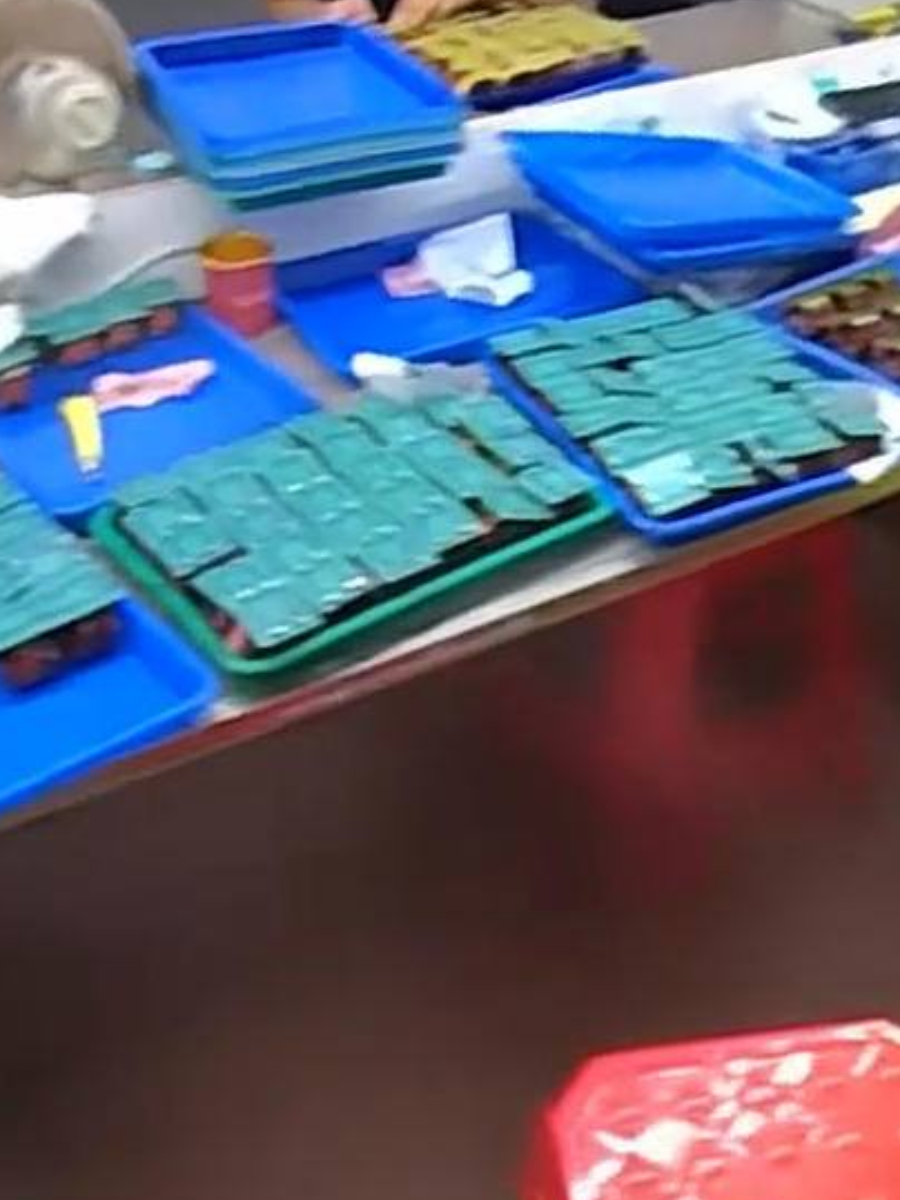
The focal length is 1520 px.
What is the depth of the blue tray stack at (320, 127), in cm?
153.7
